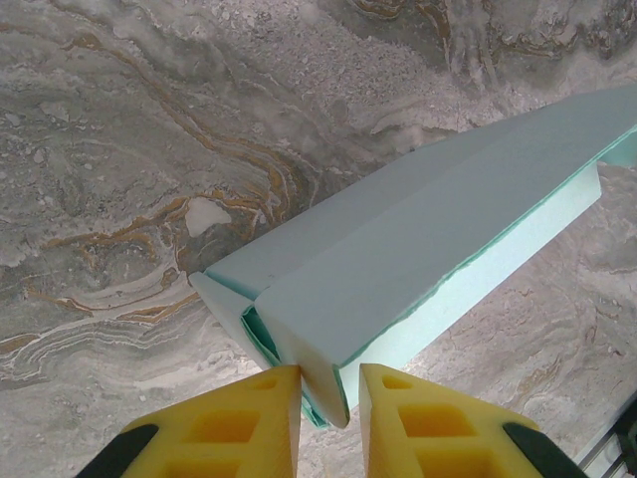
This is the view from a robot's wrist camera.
depth from camera for the surface at x=28, y=168
Tell me briefly.

Close to 16.2 cm.

depth from camera for the surface at x=9, y=165
Tell me briefly.

Close to 15.9 cm.

depth from camera for the surface at x=201, y=320
Tell me briefly.

Close to 19.1 cm.

depth from camera for the surface at x=122, y=402
Tell me briefly.

Close to 17.6 cm.

depth from camera for the surface at x=269, y=65
Tell me briefly.

Close to 20.7 cm.

depth from camera for the surface at x=122, y=324
Tell me briefly.

Close to 17.7 cm.

What's the camera's distance to the surface at x=534, y=60? Tell me briefly.

I'd say 29.6 cm.

How far from the surface at x=534, y=60 is the surface at x=9, y=165? Tell me briefly.

Around 34.0 cm.

